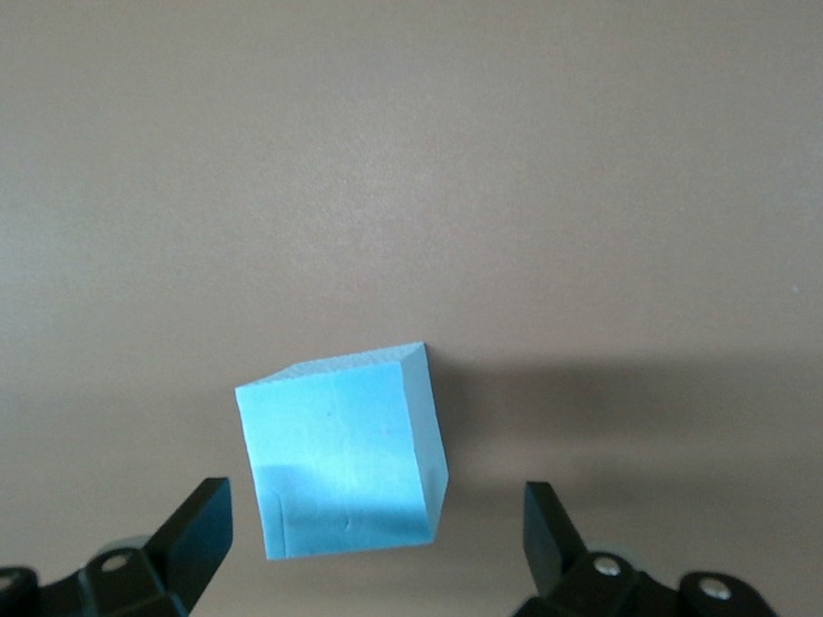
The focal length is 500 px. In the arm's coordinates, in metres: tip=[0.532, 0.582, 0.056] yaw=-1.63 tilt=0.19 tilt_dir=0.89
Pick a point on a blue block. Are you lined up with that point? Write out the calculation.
Blue block: at (341, 451)
Where the gripper would land: (382, 491)
Offset right in the image ≈ -0.010 m
Offset up in the image ≈ 0.017 m
Image right, in the arm's axes = (cos(yaw), sin(yaw)) = (cos(-1.63), sin(-1.63)) = (-0.059, -0.998)
Image up, in the arm's axes = (-sin(yaw), cos(yaw)) = (0.998, -0.059)
Move = offset right × image right + offset up × image up = -0.010 × (-0.059, -0.998) + 0.017 × (0.998, -0.059) = (0.018, 0.009) m
New position = tip + move = (0.532, 0.582) + (0.018, 0.009) = (0.550, 0.591) m
Length of the move = √(0.018² + 0.009²) = 0.02012 m
Lined up (within 0.02 m)? 0.02012 ≥ 0.02, so no
